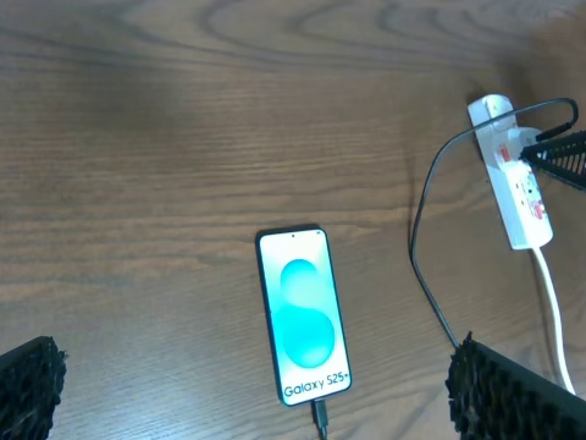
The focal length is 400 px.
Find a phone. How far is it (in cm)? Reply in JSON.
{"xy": [293, 248], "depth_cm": 38.3}
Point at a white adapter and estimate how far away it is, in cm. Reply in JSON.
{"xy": [504, 138], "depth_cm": 48.6}
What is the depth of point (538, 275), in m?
0.525
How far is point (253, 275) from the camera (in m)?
0.372
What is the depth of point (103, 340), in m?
0.313
